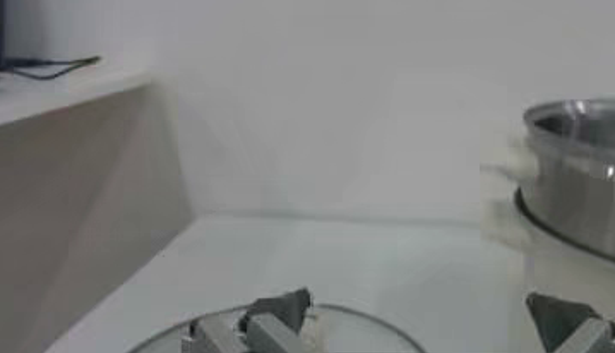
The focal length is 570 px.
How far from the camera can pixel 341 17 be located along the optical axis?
29.36 inches

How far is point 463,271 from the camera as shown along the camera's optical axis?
656 millimetres

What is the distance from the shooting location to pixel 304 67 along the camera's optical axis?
0.777m

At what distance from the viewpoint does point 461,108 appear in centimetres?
74.2

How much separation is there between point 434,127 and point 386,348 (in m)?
0.338

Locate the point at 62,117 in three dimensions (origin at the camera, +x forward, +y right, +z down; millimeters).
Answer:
(879, -349, -86)

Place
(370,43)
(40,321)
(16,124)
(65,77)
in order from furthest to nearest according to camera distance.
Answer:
1. (40,321)
2. (16,124)
3. (65,77)
4. (370,43)

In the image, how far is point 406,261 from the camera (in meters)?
0.691

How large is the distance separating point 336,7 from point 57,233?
1.830 feet

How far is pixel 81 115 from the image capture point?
87.2 centimetres

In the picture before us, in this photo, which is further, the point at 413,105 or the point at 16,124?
the point at 16,124

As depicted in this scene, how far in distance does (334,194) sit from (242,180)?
137 mm

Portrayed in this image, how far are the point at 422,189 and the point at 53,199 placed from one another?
0.559m

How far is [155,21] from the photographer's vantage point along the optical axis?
2.654 feet

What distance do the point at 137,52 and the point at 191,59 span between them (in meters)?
0.077

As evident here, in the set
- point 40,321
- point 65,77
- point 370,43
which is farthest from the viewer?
point 40,321

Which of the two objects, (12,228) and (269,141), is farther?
(12,228)

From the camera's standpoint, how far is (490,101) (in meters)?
0.730

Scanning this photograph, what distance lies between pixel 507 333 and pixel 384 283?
0.519 ft

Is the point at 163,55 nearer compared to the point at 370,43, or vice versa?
the point at 370,43

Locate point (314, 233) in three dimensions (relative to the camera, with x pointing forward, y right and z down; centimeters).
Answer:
(78.6, 1.2, 7.8)

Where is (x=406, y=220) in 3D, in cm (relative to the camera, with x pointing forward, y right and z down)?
(80.3, 14.4, 6.3)

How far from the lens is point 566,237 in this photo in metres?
0.391
